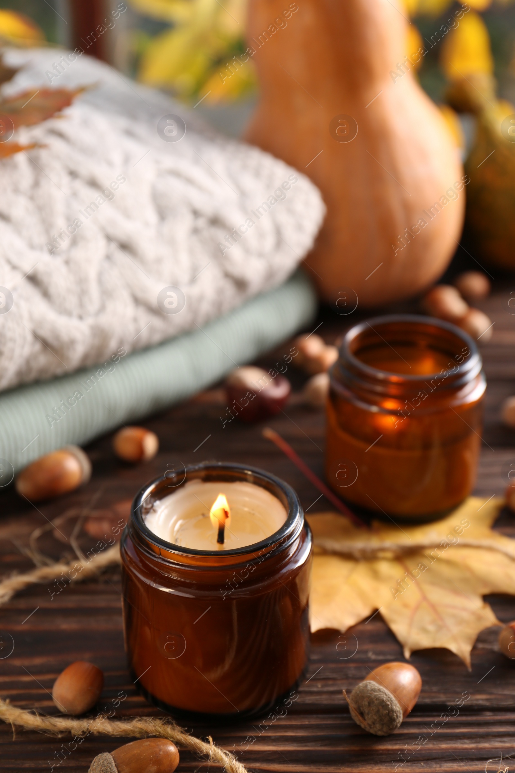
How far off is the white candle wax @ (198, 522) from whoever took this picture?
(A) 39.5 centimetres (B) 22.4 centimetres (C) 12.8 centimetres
(A) 39.5 centimetres
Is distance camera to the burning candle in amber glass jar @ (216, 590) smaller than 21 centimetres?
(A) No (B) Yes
(A) No
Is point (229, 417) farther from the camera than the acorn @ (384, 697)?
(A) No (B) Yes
(B) Yes
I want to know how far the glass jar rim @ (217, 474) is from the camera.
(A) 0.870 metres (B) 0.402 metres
(B) 0.402 metres
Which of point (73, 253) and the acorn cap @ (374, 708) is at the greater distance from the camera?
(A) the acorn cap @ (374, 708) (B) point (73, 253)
(B) point (73, 253)
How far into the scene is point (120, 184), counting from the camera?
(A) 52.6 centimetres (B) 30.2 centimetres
(A) 52.6 centimetres
